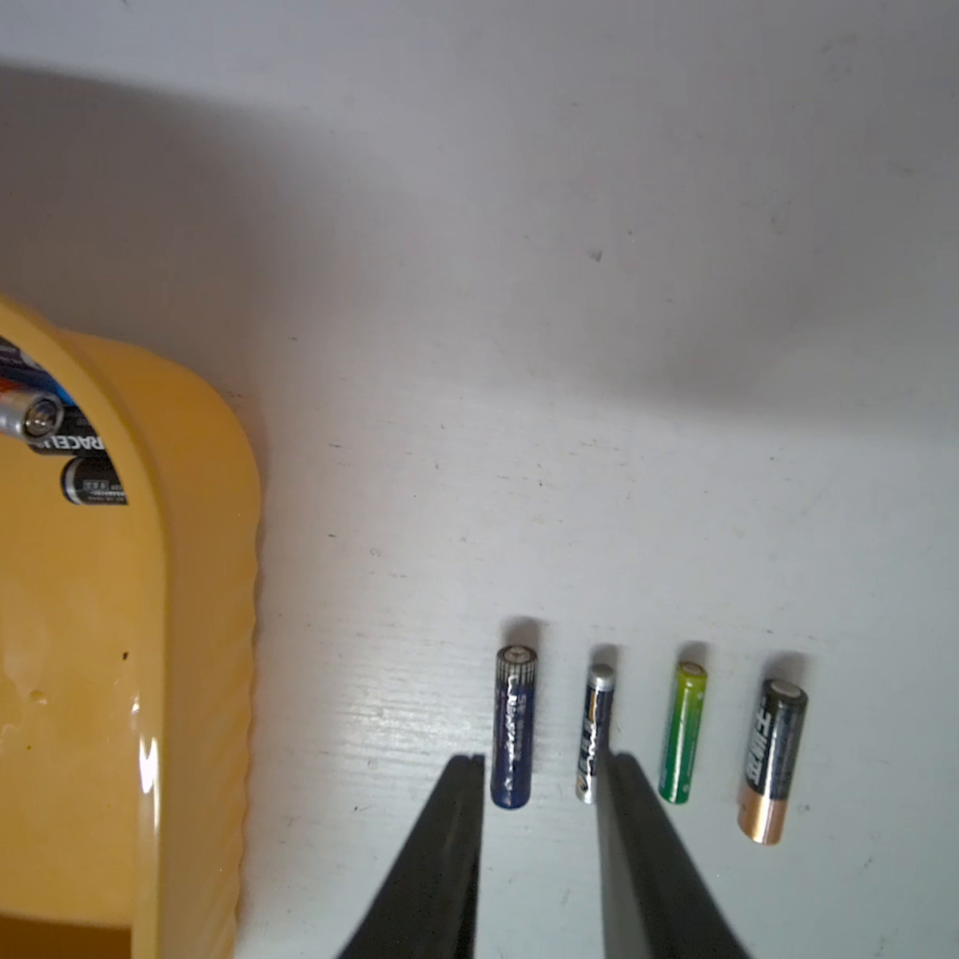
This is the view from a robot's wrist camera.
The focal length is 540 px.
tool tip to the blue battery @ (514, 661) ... 7.2 centimetres
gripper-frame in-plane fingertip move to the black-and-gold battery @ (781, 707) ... 7.7 centimetres right, 4.8 centimetres down
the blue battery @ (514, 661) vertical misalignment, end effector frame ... 3.4 centimetres down
